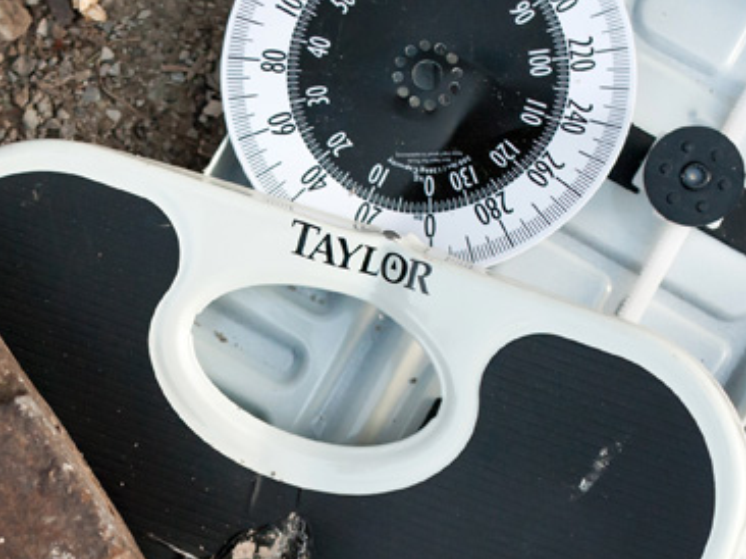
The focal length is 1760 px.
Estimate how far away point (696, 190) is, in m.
0.494
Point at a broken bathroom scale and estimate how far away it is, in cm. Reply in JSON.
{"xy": [469, 474], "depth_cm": 46.1}
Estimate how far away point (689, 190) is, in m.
0.494
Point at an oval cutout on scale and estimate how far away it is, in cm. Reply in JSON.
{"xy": [316, 364], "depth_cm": 49.8}
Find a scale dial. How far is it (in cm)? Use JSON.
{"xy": [429, 64], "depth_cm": 49.1}
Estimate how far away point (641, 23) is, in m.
0.511
